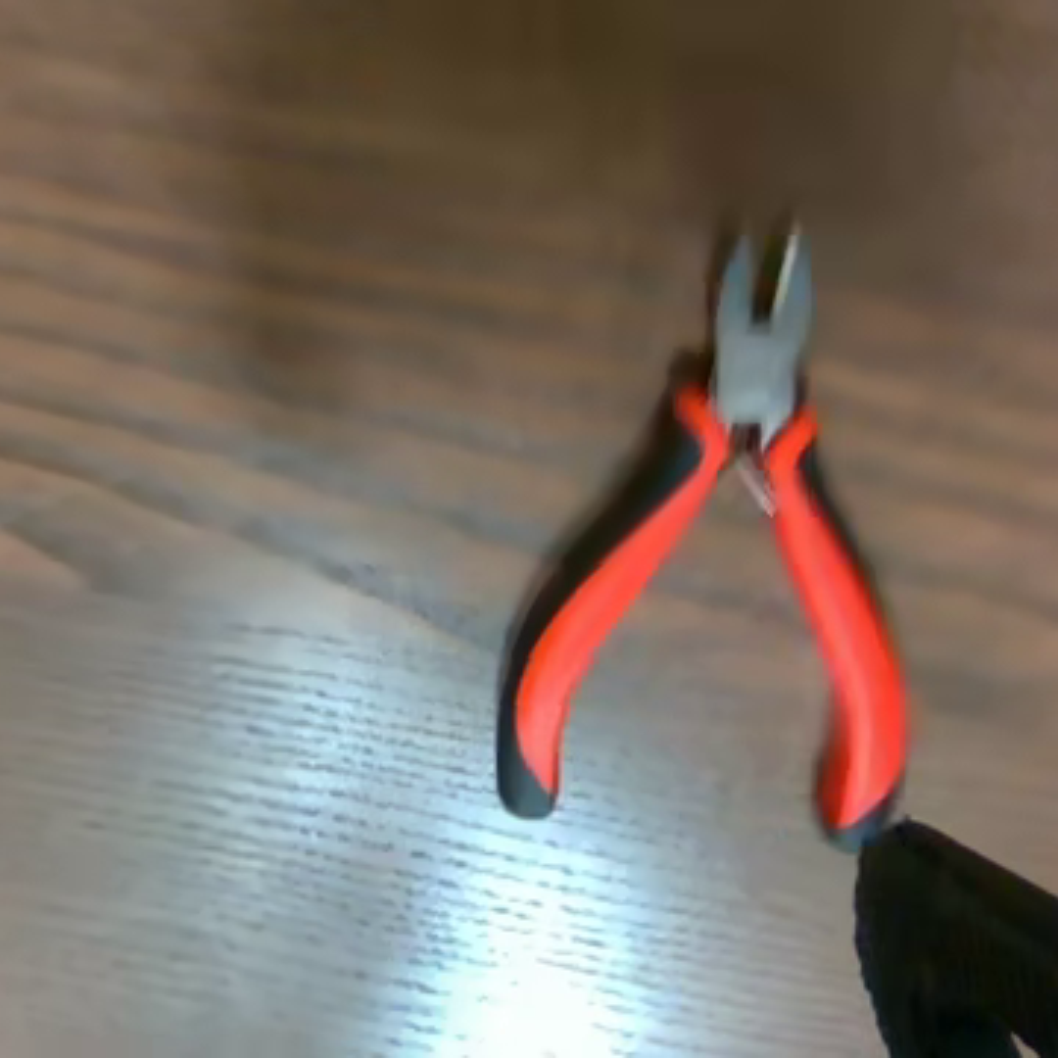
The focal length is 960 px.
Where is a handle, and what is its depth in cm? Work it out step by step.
Pixel: (606, 562)
Opposite edges: (500, 786), (697, 389)
Size in the image = √((697 − 500)² + (786 − 389)²) = 443 px
Real size ≈ 7.9 cm
Depth = focal length × real size ÷ size in the image = 960 × 7.9 ÷ 443 = 17.1 cm
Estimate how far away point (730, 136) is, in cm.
15.9
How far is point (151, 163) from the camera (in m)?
0.17
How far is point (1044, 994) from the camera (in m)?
0.07
